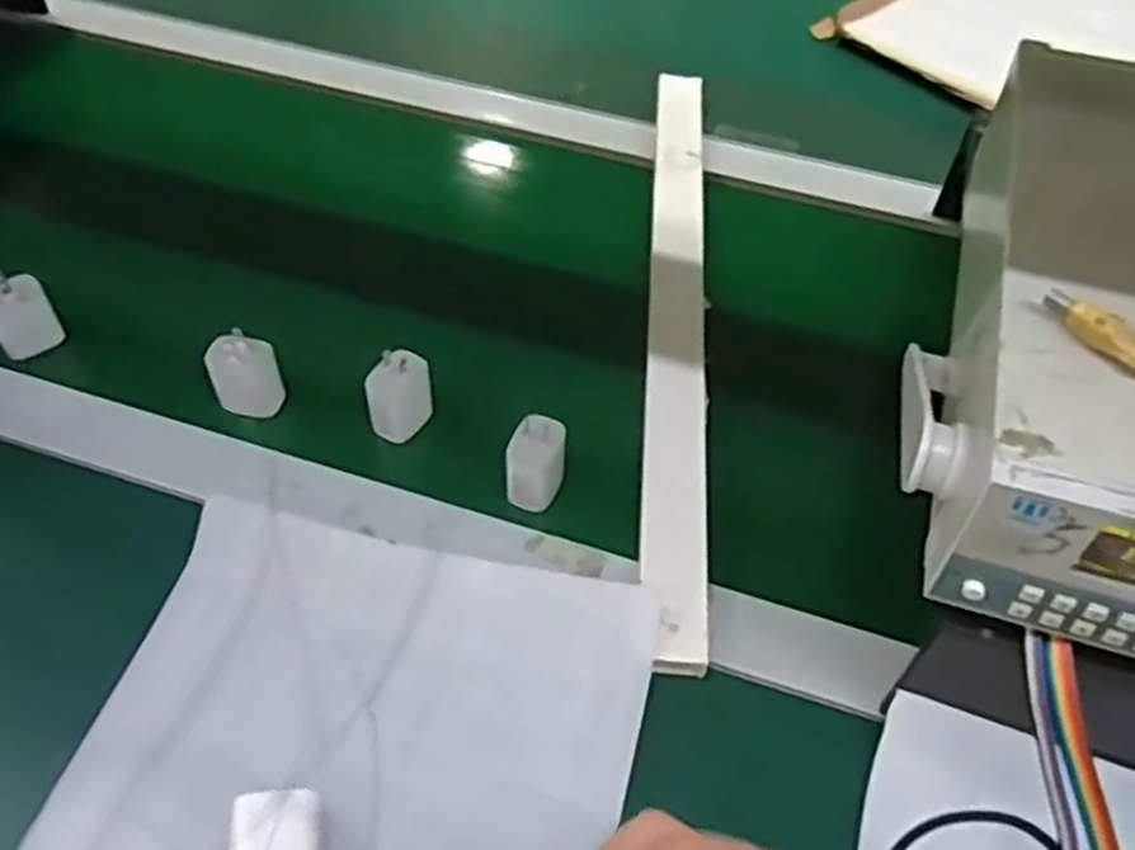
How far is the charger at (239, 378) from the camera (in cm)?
64.3
